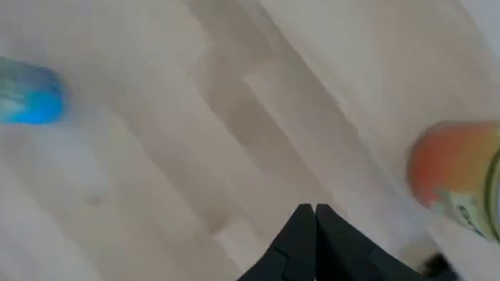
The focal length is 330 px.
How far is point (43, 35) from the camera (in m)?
0.364
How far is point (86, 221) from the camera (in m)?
0.387
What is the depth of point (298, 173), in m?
0.374
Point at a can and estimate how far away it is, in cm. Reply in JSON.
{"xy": [14, 88], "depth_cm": 30.2}
